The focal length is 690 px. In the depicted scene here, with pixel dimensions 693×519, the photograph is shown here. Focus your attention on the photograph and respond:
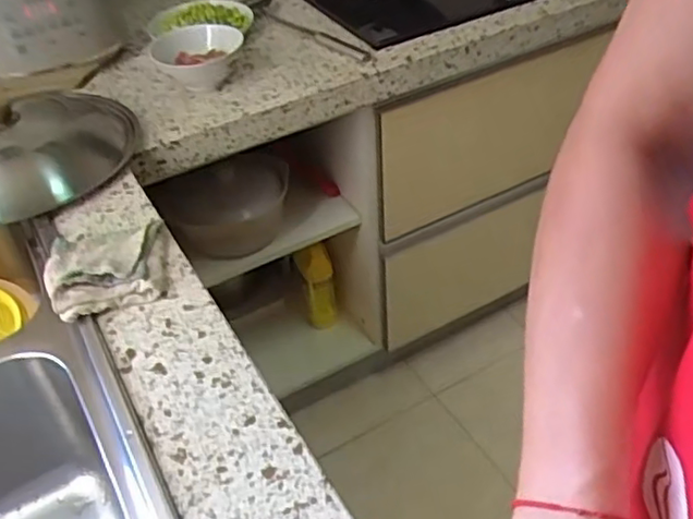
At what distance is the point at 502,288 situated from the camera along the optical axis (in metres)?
1.57

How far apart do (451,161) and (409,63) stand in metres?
0.27

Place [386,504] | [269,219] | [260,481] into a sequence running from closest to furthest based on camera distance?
[260,481]
[269,219]
[386,504]

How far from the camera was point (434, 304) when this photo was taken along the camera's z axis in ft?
4.83

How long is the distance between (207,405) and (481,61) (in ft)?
2.40

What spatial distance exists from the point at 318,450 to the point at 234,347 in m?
0.84

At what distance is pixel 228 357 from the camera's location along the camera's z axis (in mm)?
624

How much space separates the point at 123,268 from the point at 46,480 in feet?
0.85

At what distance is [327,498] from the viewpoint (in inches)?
20.39

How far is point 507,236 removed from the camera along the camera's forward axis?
147.8 cm

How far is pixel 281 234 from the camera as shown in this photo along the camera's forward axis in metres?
1.20

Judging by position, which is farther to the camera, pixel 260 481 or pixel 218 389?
pixel 218 389

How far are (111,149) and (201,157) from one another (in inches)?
4.48

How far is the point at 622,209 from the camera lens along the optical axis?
340mm

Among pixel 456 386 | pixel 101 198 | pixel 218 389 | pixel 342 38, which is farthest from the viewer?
pixel 456 386

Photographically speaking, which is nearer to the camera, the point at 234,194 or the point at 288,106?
the point at 288,106

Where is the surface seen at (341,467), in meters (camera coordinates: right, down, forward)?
(-0.010, 0.413, 1.383)

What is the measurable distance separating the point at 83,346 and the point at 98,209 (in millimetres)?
211

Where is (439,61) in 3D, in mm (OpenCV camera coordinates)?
(142, -301, 1056)

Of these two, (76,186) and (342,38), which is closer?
(76,186)

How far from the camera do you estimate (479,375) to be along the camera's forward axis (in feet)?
5.00

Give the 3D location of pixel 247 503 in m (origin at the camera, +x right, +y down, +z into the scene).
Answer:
(-0.074, 0.182, 0.520)

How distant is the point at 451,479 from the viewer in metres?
1.37
